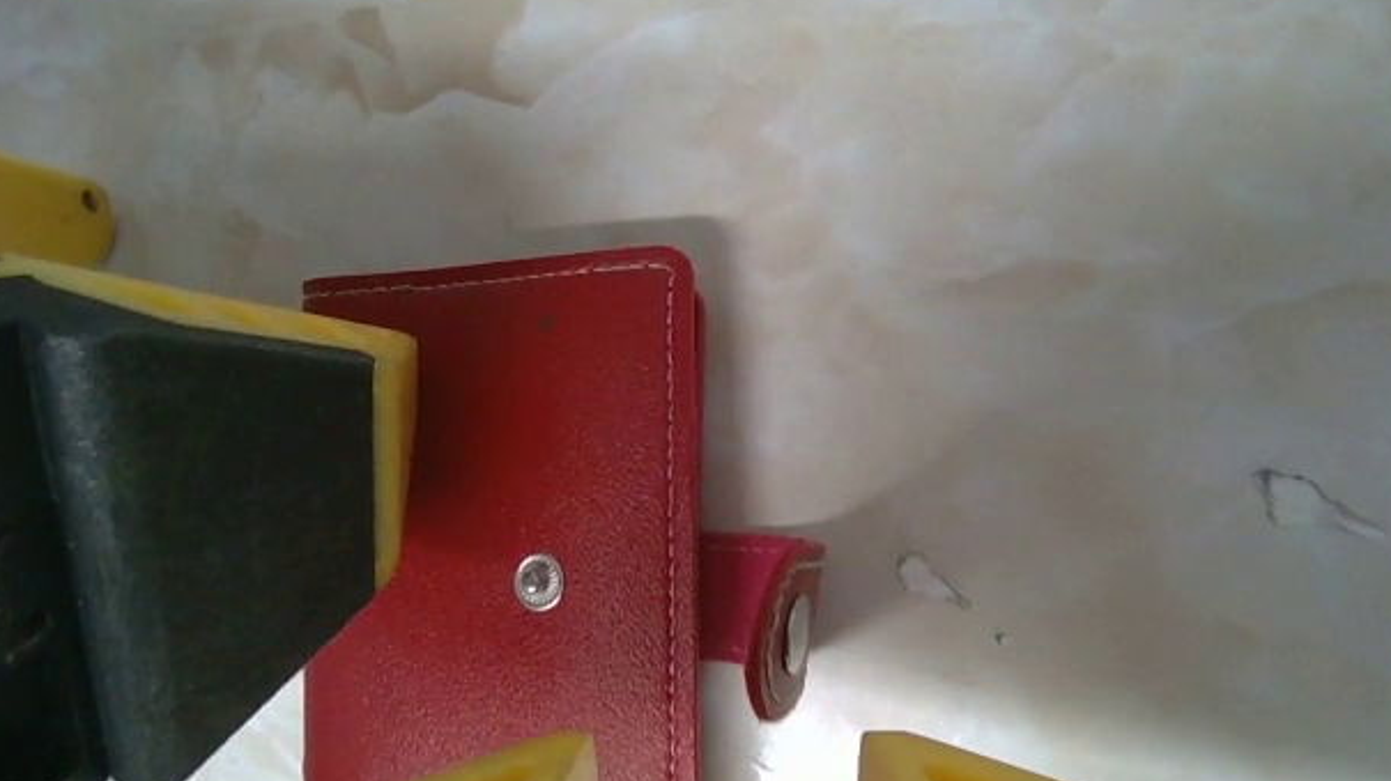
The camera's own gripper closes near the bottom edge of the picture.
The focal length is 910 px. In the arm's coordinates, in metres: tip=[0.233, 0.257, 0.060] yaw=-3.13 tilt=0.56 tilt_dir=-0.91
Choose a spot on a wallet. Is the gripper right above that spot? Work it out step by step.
Wallet: at (562, 598)
Where the gripper would land: (842, 654)
Offset right in the picture ~ -0.039 m
Offset up in the picture ~ 0.009 m
Picture right, in the arm's axes = (cos(yaw), sin(yaw)) = (cos(-3.13), sin(-3.13)) = (-1.000, -0.012)
Picture up, in the arm's axes = (-sin(yaw), cos(yaw)) = (0.012, -1.000)
Move = offset right * picture right + offset up * picture up = -0.039 * (-1.000, -0.012) + 0.009 * (0.012, -1.000) = (0.039, -0.009) m
Target = tip + move = (0.233, 0.257) + (0.039, -0.009) = (0.272, 0.248) m
Distance to move = sqrt(0.039**2 + (-0.009)**2) = 0.040 m
Lined up (within 0.02 m)? 0.040 >= 0.02, so no
